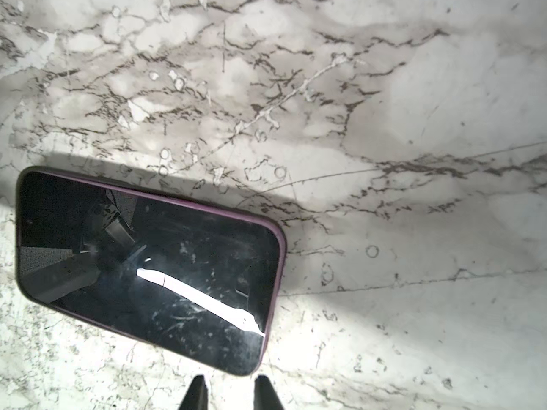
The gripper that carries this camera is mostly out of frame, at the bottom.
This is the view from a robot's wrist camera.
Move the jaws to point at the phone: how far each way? 34 mm to the left and 9 mm up
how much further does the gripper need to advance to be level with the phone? about 58 mm
